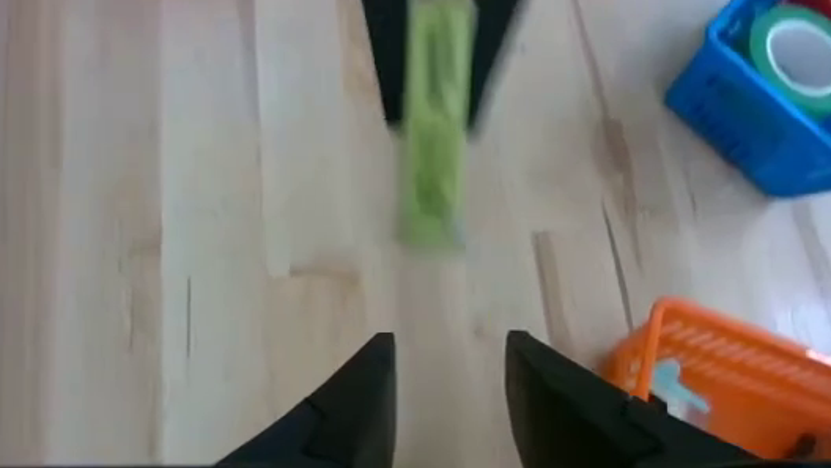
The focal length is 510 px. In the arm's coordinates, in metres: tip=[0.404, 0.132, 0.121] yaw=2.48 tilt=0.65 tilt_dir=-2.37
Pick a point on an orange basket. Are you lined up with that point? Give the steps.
Orange basket: at (781, 391)
Spot straight below the gripper: (410, 394)
Error right in the picture ~ 0.175 m
Error up in the picture ~ 0.001 m
Picture right, in the arm's axes = (cos(yaw), sin(yaw)) = (cos(2.48), sin(2.48)) = (-0.789, 0.614)
Picture up, in the arm's axes = (-sin(yaw), cos(yaw)) = (-0.614, -0.789)
Move = error right * picture right + error up * picture up = 0.175 * (-0.789, 0.614) + 0.001 * (-0.614, -0.789) = (-0.139, 0.107) m
New position = tip + move = (0.404, 0.132) + (-0.139, 0.107) = (0.265, 0.239) m
Length of the move = sqrt((-0.139)**2 + 0.107**2) = 0.175 m
Lined up (within 0.02 m)? 0.175 >= 0.02, so no
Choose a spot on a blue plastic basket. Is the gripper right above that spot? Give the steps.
Blue plastic basket: at (801, 156)
Spot straight below the gripper: (410, 394)
Error right in the picture ~ 0.196 m
Error up in the picture ~ 0.117 m
Picture right, in the arm's axes = (cos(yaw), sin(yaw)) = (cos(2.48), sin(2.48)) = (-0.789, 0.614)
Picture up, in the arm's axes = (-sin(yaw), cos(yaw)) = (-0.614, -0.789)
Move = error right * picture right + error up * picture up = 0.196 * (-0.789, 0.614) + 0.117 * (-0.614, -0.789) = (-0.226, 0.028) m
New position = tip + move = (0.404, 0.132) + (-0.226, 0.028) = (0.178, 0.160) m
Length of the move = sqrt((-0.226)**2 + 0.028**2) = 0.228 m
Lined up (within 0.02 m)? 0.228 >= 0.02, so no
